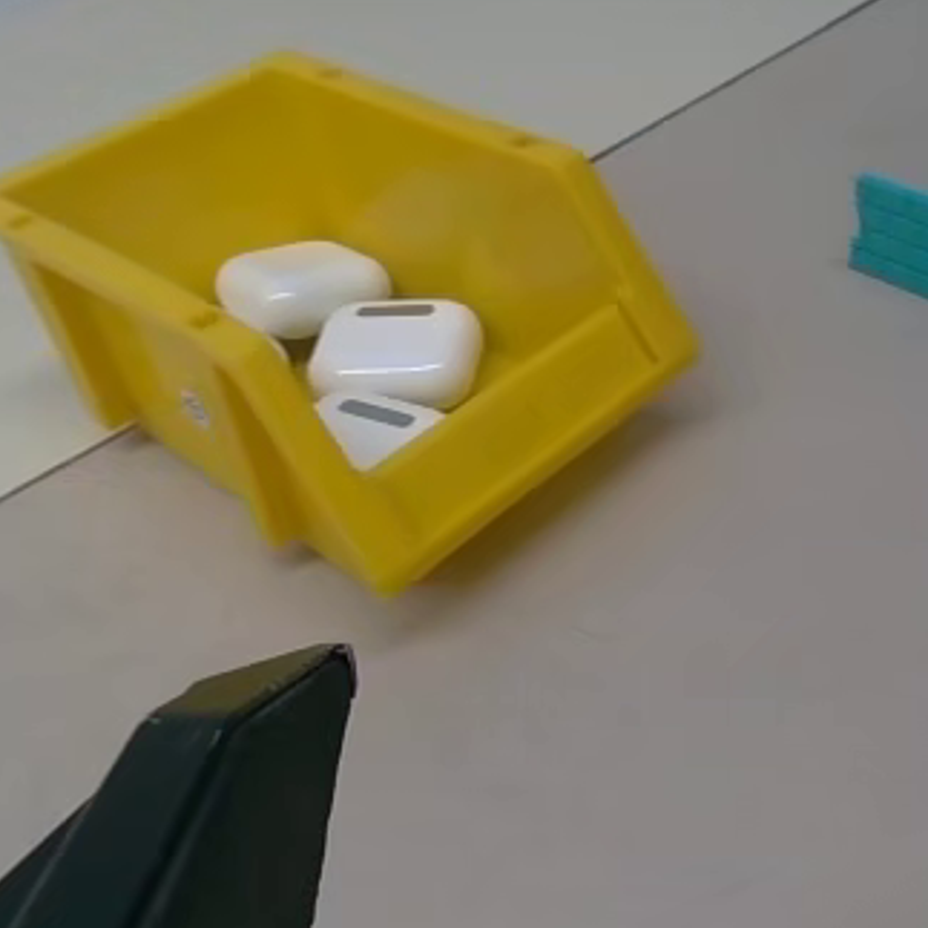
From this photo, how wide is the bin at pixel <492, 216>? Tell me briefly.
=> For the bin at pixel <492, 216>, the width is 14.6 cm.
depth of the bin at pixel <492, 216>
Answer in a sentence.
=> The distance from the camera to the bin at pixel <492, 216> comes out to 31.8 cm.
